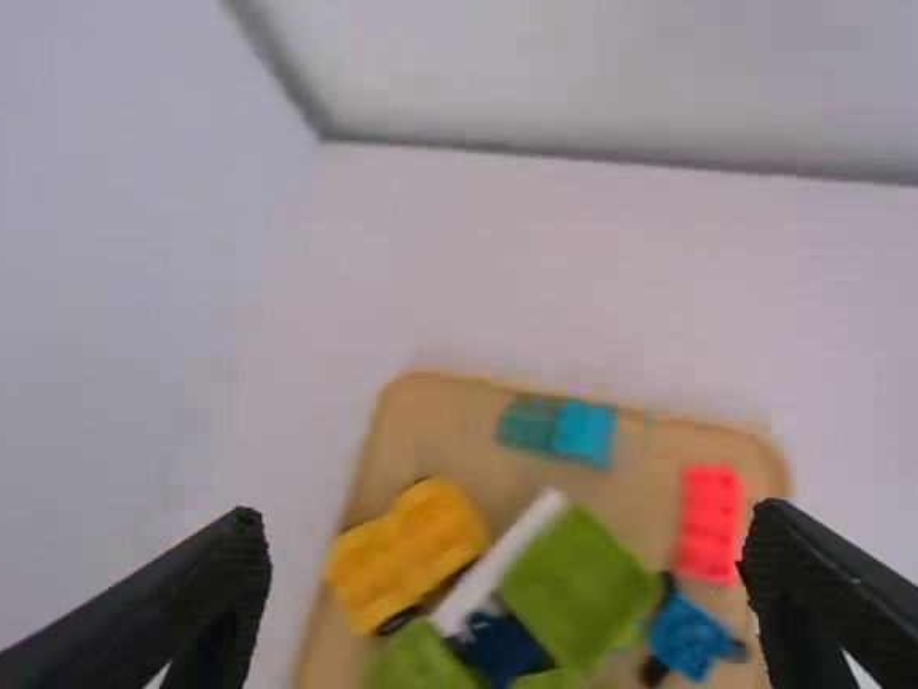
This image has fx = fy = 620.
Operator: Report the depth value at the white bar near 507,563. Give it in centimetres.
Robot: 34.1
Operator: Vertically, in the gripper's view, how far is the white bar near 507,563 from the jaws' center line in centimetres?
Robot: down by 20.2
